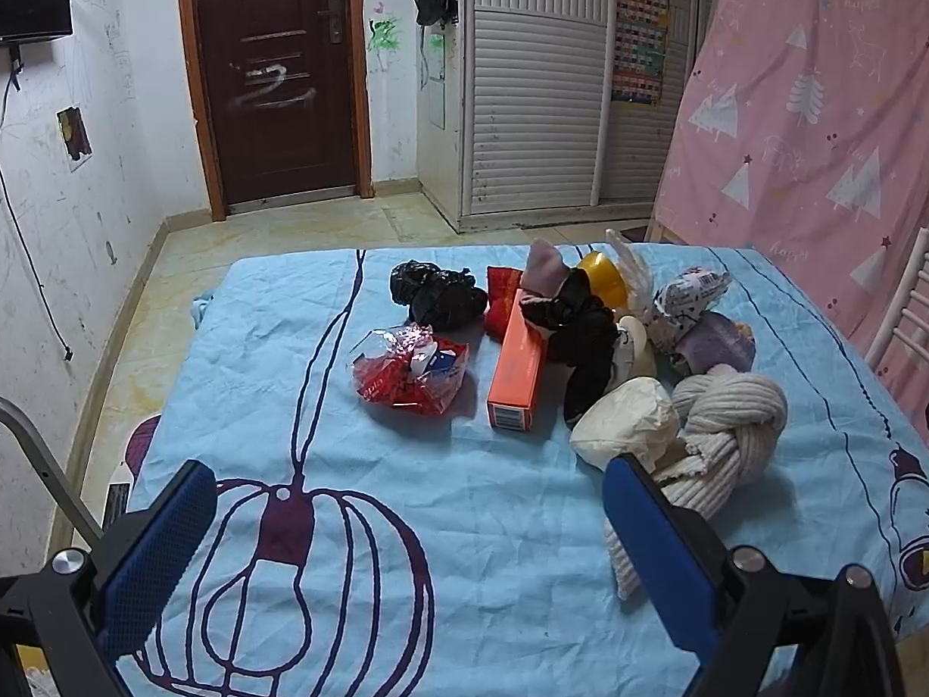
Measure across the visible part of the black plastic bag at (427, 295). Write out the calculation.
True size ≈ 6.8 cm
Endpoints: (390, 289), (486, 307)
Size in pixels = √((486 − 390)² + (307 − 289)²) = 98 px
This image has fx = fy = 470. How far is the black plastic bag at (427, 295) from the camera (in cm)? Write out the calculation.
Depth = focal length × true size ÷ size in pixels = 470 × 6.8 ÷ 98 = 32.6 cm
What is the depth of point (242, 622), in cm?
16.3
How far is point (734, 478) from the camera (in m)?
0.180
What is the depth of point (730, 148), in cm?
124.3
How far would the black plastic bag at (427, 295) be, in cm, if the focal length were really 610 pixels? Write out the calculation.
Depth = focal length × true size ÷ size in pixels = 610 × 6.8 ÷ 98 = 42.3 cm
